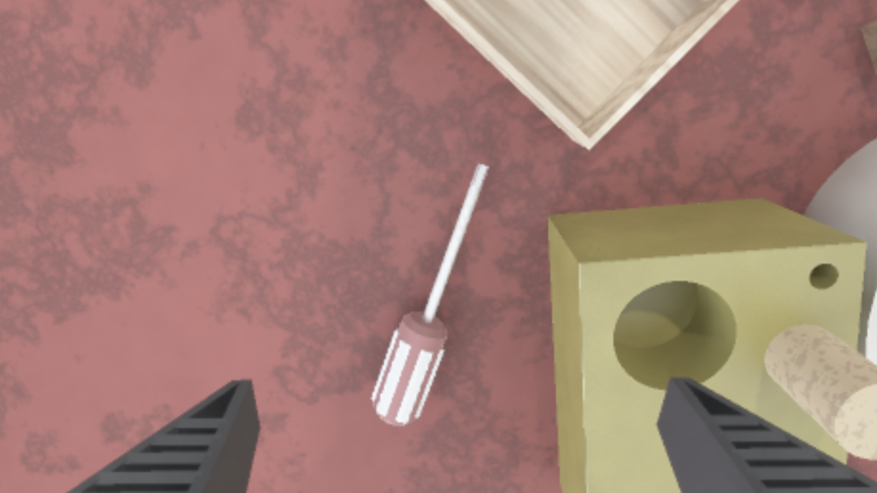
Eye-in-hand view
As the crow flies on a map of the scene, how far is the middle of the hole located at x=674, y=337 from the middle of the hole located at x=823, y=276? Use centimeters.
5.2 cm
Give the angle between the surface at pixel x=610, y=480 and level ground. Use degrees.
0 degrees
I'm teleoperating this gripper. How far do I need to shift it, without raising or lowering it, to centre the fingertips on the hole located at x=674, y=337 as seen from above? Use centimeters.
8.2 cm
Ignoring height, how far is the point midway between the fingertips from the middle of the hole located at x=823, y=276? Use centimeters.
12.4 cm
